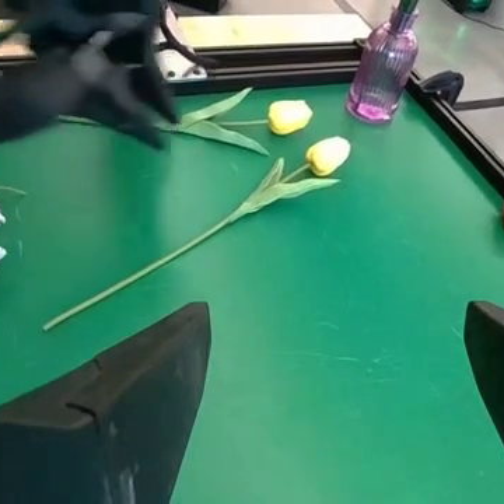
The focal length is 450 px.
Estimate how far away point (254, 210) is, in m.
0.434
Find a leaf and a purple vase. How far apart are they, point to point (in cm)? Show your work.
Leaf: at (224, 105), depth ≈ 50.4 cm
Purple vase: at (392, 44), depth ≈ 50.4 cm
Gap in the image plane ≈ 20.0 cm
Depth gap = 50.4 - 50.4 = 0.0 cm
Total distance = sqrt(gap in the image plane^2 + depth gap^2) = sqrt(20.0^2 + 0.0^2) = 20.0 cm
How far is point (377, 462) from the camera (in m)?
0.312
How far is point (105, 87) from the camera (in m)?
0.288
